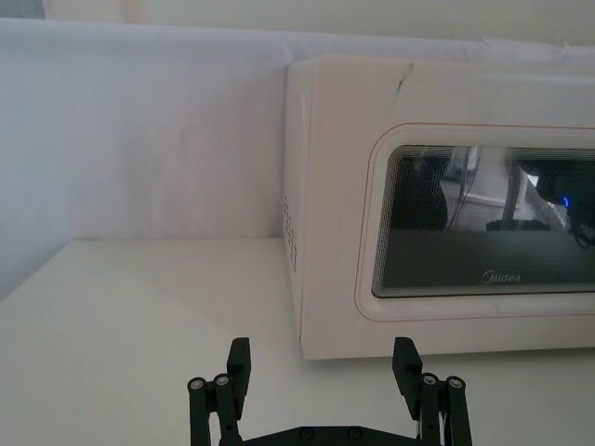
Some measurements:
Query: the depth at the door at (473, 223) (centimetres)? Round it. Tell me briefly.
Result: 29 cm or so.
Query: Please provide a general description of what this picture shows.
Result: The picture shows a white Midea microwave oven standing on a pale surface in front of a light-coloured sheet, with two black gripper fingers visible at the lower edge.
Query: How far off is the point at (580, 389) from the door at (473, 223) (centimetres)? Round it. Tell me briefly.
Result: About 18 cm.
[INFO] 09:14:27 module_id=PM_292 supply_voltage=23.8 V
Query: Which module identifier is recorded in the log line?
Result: PM_292
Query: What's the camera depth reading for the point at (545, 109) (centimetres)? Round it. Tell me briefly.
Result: 25 cm or so.
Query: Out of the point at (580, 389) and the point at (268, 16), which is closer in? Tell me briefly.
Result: The point at (580, 389), it seems.
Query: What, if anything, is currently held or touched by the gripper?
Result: Nothing; the gripper is empty.
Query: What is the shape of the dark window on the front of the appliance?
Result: The visible part of the window appears rectangular with rounded corners.
